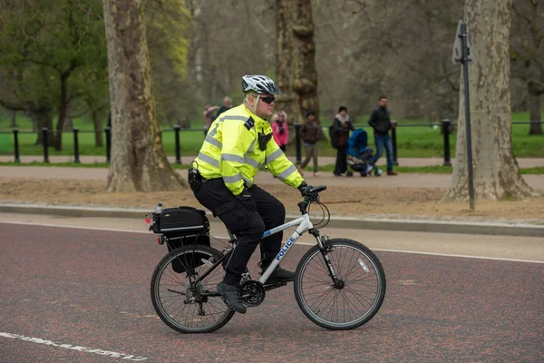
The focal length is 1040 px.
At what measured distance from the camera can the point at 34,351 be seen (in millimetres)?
6867

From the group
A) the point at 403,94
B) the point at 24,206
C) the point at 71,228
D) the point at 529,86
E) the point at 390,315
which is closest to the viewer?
the point at 390,315

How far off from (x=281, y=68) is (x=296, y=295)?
27.4 meters

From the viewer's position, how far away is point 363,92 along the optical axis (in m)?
53.9

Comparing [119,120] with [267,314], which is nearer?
[267,314]

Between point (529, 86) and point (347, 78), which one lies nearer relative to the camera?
point (529, 86)

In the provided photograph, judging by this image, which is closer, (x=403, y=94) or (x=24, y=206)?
(x=24, y=206)

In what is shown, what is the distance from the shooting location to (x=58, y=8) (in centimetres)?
3747

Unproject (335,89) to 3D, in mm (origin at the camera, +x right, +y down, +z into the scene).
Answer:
(4310, -6205, 69812)

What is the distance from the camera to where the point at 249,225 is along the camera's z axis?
23.0ft

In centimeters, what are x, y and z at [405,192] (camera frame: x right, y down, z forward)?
(231, 20, 1786)

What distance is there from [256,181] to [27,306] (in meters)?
13.6

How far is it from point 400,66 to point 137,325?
41.7 metres

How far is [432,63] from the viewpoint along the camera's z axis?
4581 centimetres

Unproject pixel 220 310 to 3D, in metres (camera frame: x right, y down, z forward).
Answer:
(-0.36, 0.92, 7.34)

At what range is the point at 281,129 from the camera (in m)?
25.0

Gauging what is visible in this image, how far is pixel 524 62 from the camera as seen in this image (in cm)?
4028

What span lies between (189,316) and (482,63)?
925 centimetres

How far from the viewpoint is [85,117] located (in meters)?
79.4

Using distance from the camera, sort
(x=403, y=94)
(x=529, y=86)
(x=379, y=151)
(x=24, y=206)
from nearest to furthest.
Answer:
(x=24, y=206) < (x=379, y=151) < (x=529, y=86) < (x=403, y=94)

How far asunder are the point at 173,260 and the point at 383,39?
38312 millimetres

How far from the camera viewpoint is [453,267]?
1015 cm

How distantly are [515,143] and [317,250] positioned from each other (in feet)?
92.2
